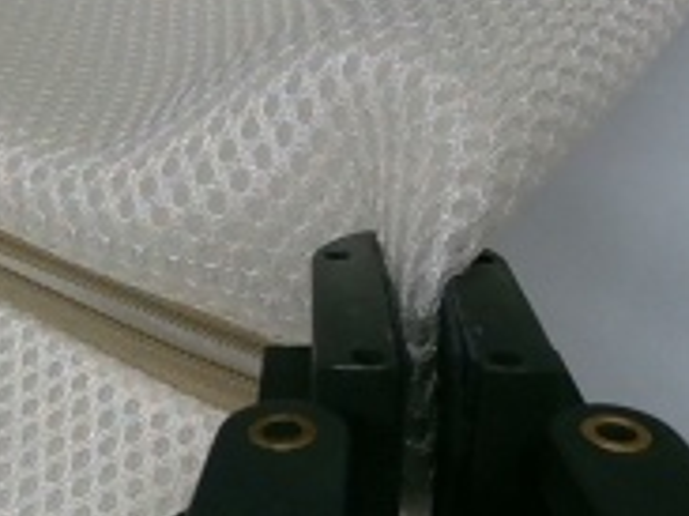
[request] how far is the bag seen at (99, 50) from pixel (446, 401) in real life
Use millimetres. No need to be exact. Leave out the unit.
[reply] 125
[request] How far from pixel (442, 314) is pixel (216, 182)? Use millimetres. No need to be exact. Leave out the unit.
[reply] 45
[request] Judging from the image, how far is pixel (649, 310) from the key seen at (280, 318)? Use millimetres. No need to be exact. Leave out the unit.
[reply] can't see any key
